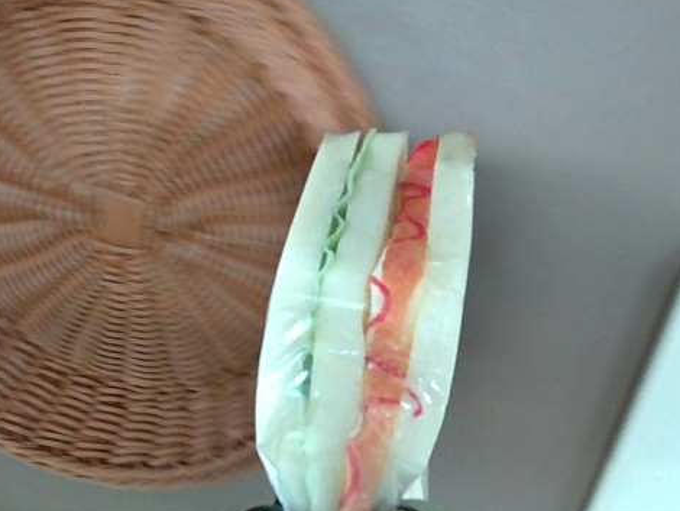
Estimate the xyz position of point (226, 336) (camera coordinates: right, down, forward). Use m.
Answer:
(-0.065, 0.048, 0.331)

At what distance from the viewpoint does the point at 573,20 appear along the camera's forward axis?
0.27 metres

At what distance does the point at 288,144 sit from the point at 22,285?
18.2cm

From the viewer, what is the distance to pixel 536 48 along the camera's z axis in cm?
27.5

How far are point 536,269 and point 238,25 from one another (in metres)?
0.20

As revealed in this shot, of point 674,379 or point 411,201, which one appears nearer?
point 411,201

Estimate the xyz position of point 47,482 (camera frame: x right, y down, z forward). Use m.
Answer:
(-0.203, 0.158, 0.398)

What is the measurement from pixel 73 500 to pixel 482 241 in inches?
13.16

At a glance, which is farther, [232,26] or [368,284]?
[232,26]

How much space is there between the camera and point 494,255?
308 millimetres

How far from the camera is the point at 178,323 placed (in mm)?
334

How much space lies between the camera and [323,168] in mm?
171

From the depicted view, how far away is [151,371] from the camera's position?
1.137ft

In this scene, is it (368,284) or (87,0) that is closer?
(368,284)

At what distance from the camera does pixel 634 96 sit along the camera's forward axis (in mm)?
275

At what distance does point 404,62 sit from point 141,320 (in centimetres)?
20.6

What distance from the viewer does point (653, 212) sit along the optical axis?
0.29m

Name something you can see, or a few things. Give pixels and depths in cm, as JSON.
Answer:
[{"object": "basket", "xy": [97, 213], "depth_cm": 32.2}, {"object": "sandwich", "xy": [372, 316], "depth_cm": 13.5}]
